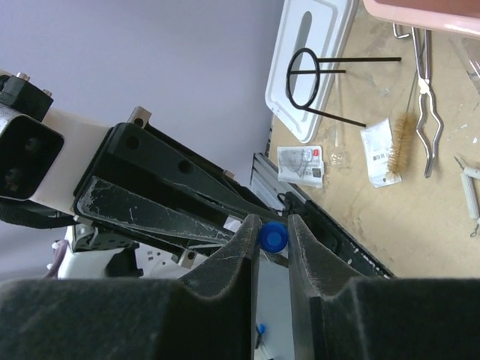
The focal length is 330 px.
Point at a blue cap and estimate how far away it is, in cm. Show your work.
Pixel: (272, 235)
Edge pixels: (273, 222), (273, 252)
Apparent size = 252 - 222 = 30 px
Physical size: about 1.2 cm
Distance from the camera = focal length * physical size / apparent size = 330 * 1.2 / 30 = 13.2 cm
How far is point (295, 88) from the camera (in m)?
0.668
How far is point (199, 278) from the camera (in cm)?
7.6
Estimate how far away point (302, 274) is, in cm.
8.1
